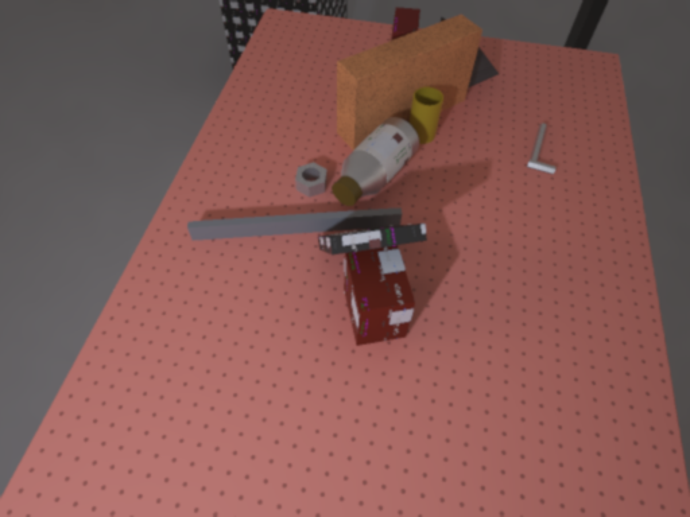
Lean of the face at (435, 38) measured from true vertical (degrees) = 89
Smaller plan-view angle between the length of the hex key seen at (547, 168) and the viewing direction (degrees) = 21
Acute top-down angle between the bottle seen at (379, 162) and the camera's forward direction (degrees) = 35
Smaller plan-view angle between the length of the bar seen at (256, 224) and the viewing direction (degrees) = 83
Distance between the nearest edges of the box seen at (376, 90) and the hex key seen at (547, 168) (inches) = 4
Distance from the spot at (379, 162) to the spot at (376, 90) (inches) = 3
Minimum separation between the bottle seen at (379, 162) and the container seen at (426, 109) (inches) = 1
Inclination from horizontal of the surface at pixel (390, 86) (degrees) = 90
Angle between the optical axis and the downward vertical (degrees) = 34
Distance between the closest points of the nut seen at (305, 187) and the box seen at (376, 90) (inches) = 2
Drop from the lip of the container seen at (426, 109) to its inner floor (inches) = 2
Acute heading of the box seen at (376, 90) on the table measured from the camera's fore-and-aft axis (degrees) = 56
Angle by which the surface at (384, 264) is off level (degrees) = 0
